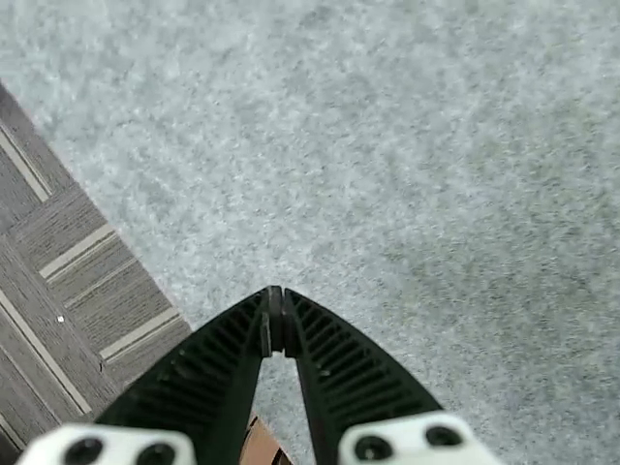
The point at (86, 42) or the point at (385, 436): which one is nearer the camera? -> The point at (385, 436).
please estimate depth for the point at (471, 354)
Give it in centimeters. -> About 21 centimetres.
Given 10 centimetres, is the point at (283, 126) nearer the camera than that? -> No.
